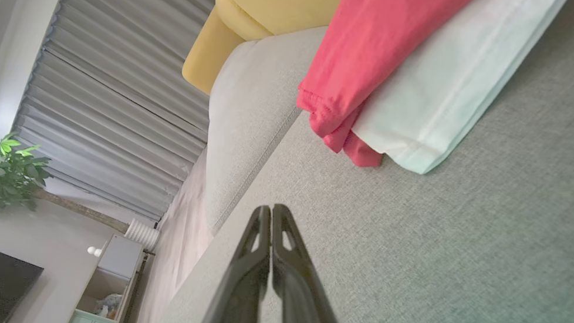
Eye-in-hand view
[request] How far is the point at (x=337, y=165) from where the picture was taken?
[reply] 9.8 inches
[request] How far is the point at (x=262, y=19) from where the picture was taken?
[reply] 52.0 inches
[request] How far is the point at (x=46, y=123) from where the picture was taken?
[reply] 126.9 inches
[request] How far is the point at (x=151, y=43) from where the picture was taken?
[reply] 127.8 inches
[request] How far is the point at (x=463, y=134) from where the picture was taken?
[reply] 6.6 inches
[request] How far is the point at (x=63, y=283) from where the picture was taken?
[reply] 91.9 inches
